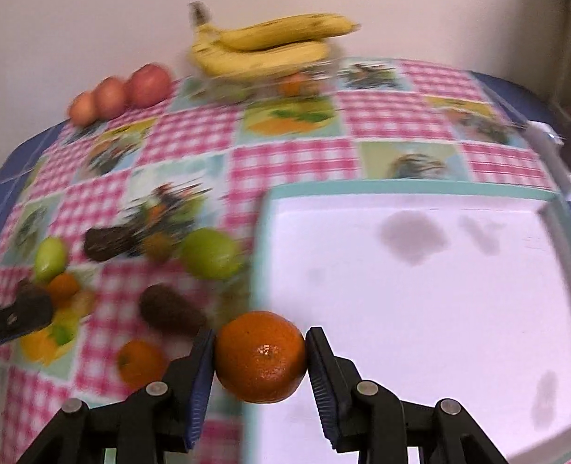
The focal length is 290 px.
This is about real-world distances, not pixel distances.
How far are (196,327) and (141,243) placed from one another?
0.115 metres

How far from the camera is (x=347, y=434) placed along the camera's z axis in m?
0.061

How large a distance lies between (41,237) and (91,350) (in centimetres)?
20.2

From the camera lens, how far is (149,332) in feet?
0.639

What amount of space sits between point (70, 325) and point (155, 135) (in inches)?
10.12

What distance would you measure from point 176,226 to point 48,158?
38.2 cm

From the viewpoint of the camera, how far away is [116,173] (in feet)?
1.009

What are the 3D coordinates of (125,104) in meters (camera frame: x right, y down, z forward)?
(-0.269, -0.230, 0.405)

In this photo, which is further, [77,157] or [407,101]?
[77,157]

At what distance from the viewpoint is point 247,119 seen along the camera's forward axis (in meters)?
0.323

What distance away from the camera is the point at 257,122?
31.5cm

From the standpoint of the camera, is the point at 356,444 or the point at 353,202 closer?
the point at 356,444

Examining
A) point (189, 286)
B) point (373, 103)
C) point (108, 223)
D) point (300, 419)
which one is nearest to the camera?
point (300, 419)

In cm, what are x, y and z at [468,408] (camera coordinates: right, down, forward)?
(12.8, 11.2, 13.6)

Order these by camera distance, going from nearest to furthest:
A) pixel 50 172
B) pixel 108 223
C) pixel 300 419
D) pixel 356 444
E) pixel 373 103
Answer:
pixel 356 444 < pixel 300 419 < pixel 108 223 < pixel 373 103 < pixel 50 172

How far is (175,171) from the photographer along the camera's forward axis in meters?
0.288

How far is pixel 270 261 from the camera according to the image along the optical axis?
207 millimetres

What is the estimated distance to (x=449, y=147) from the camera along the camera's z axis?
26.2cm

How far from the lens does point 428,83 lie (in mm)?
359

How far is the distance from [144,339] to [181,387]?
0.149m

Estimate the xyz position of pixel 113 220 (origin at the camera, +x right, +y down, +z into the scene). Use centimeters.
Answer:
(-18.3, -1.6, 26.7)

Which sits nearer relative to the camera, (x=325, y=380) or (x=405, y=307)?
(x=325, y=380)

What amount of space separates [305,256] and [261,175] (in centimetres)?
9.7
